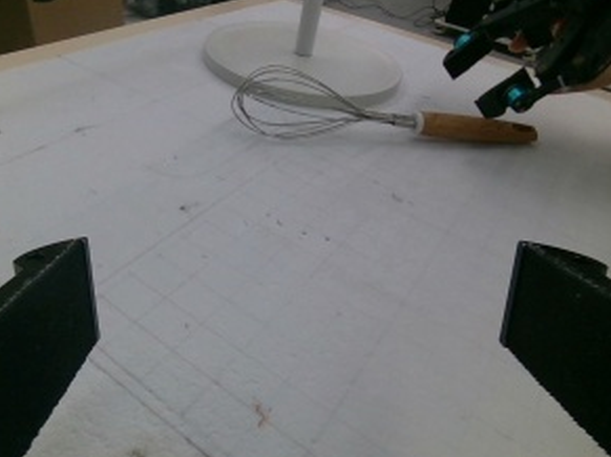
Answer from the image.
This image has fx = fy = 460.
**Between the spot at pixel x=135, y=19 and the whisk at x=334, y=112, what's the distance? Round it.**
2.19 metres

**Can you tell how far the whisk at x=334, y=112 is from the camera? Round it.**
0.42 metres

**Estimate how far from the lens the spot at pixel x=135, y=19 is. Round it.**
2.20 metres

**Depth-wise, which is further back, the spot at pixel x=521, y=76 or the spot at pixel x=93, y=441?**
The spot at pixel x=521, y=76

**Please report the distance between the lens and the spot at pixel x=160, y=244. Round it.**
0.24 metres

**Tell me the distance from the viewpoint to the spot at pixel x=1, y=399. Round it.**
0.06 metres

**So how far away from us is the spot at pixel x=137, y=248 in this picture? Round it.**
0.24 metres

